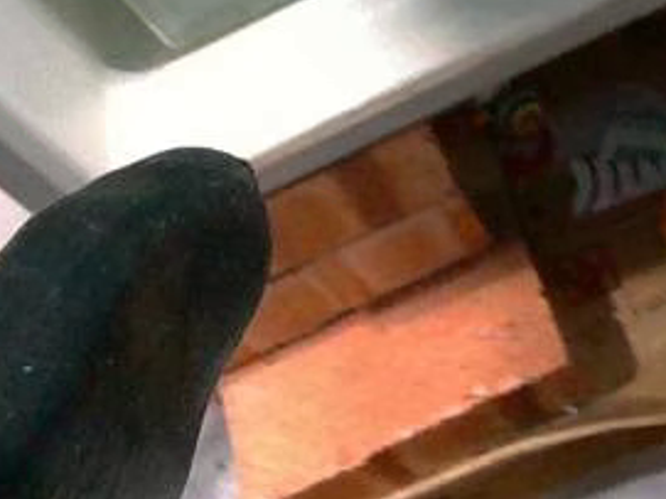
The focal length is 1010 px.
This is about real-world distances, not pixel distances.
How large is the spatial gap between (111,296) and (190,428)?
0.025m

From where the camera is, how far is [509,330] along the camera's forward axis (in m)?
0.584

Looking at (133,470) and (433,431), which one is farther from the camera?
(433,431)

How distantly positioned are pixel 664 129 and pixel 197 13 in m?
0.332

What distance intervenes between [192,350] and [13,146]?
37.5 centimetres

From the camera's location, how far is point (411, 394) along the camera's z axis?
0.594m

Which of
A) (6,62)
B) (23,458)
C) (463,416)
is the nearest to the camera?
(23,458)

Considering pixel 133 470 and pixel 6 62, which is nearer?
pixel 133 470

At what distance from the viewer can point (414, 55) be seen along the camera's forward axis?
0.470 meters

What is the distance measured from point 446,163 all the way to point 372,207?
0.157 feet

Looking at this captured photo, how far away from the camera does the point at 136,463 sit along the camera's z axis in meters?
0.081

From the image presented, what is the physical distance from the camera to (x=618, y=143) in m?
0.674

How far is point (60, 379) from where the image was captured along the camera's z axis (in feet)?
0.224

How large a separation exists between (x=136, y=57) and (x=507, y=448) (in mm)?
282

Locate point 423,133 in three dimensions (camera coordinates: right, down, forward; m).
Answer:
(0.047, -0.061, 0.520)

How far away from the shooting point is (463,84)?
1.543 ft

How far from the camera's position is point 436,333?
0.605m

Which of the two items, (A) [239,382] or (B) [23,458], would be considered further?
(A) [239,382]

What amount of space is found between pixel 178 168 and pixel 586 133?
634 millimetres

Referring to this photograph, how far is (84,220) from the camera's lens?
7.9 centimetres

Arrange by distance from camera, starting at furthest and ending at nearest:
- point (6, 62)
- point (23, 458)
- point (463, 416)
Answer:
point (463, 416) > point (6, 62) > point (23, 458)

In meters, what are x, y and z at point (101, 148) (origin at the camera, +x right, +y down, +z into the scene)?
(-0.107, -0.048, 0.489)

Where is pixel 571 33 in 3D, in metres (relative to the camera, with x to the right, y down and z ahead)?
(0.112, -0.102, 0.457)
